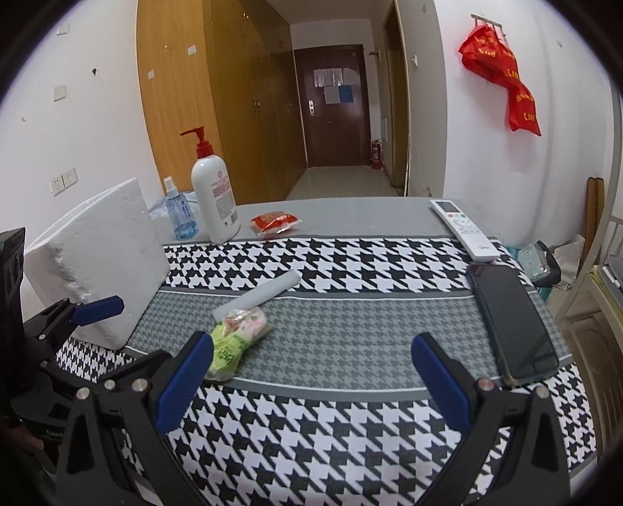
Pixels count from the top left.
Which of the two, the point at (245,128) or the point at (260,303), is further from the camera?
the point at (245,128)
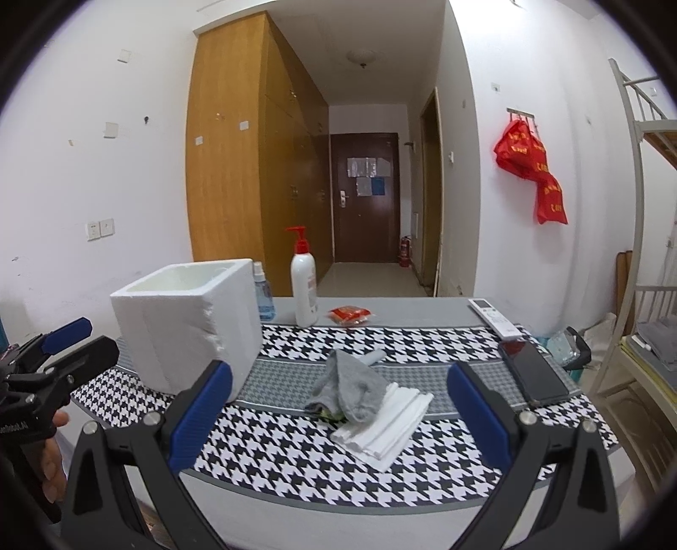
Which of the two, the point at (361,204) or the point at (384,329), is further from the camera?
the point at (361,204)
